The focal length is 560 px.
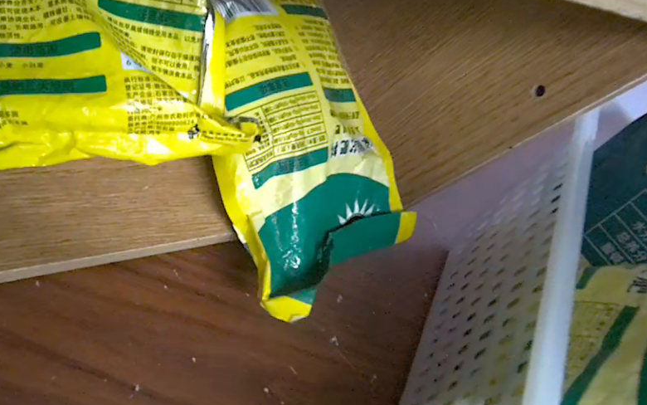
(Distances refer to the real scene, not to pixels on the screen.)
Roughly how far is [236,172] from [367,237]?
86 millimetres

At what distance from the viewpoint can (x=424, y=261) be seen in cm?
36.9

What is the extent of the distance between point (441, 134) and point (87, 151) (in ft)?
0.65

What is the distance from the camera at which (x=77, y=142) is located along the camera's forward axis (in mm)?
176

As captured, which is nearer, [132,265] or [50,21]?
[50,21]

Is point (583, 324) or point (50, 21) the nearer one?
point (50, 21)

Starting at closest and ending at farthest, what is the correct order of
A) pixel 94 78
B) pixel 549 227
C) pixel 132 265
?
pixel 94 78 → pixel 132 265 → pixel 549 227

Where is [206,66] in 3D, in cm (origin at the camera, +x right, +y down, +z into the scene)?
(-4.5, -4.7, 20.7)

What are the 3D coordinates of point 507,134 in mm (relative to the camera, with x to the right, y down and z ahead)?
(83, -30, 304)

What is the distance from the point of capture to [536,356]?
0.20m

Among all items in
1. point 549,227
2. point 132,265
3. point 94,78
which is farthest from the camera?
point 549,227

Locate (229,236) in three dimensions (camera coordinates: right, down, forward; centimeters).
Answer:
(-4.3, 1.4, 24.2)

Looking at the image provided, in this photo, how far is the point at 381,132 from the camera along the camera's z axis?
0.34m

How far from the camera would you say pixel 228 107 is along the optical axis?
0.22 metres

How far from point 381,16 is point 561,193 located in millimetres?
132

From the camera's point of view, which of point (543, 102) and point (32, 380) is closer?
point (32, 380)

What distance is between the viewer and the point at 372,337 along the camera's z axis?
0.31m

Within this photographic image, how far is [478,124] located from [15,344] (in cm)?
24.0

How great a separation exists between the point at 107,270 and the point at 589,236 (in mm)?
233

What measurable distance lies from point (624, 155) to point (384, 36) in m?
0.13

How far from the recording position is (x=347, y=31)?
1.146ft

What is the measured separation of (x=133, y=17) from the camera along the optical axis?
0.20m

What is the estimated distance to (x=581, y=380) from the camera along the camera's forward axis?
9.53 inches
